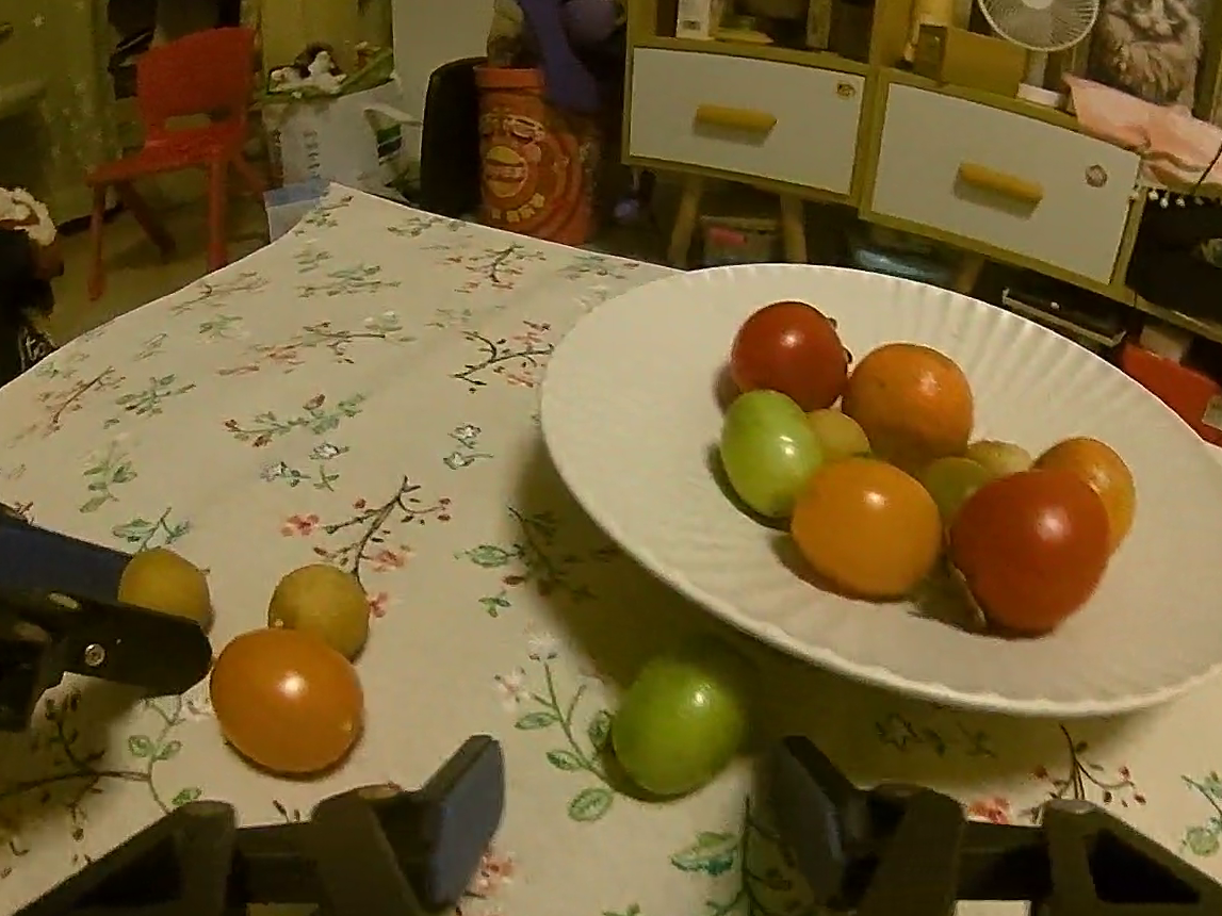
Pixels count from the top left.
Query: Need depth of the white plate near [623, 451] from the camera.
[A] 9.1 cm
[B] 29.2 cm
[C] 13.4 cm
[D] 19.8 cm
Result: D
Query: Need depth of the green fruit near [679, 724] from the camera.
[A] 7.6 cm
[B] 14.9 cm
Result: B
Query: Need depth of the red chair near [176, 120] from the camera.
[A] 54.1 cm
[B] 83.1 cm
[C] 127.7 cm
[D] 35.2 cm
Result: C
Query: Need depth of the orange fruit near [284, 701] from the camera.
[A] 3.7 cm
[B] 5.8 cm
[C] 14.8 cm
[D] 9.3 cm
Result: C
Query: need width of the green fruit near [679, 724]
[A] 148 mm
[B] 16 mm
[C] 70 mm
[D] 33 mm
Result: D
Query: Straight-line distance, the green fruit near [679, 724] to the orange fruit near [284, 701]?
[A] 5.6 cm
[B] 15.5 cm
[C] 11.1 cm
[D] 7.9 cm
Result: D
